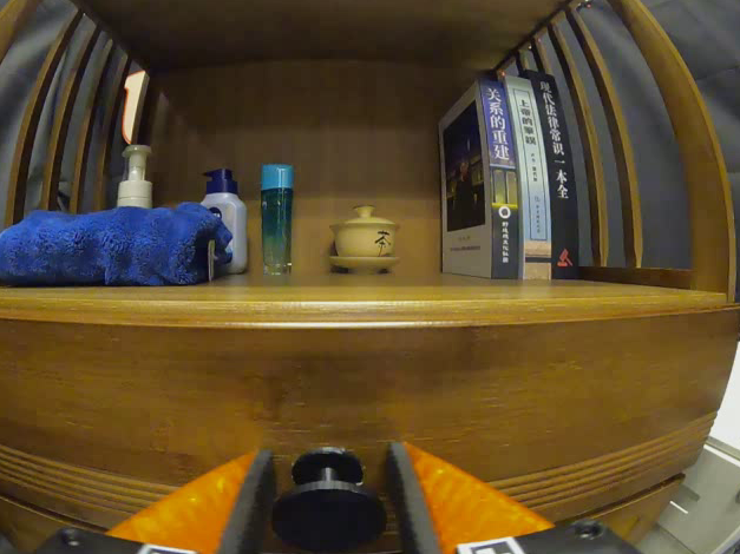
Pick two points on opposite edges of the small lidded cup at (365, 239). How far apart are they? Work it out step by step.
Real span ≈ 7.7 cm
Edges: (331, 238), (394, 240)
Span in the image = √((394 - 331)² + (240 - 238)²) = 63 px
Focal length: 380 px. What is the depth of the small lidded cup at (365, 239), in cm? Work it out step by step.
Distance = focal length × real span / span in the image = 380 × 7.7 / 63 = 46.4 cm
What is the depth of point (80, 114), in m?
0.350
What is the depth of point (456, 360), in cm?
14.7
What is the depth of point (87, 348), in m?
0.144
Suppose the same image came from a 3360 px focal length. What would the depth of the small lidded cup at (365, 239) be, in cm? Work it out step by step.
Distance = focal length × real span / span in the image = 3360 × 7.7 / 63 = 410.7 cm
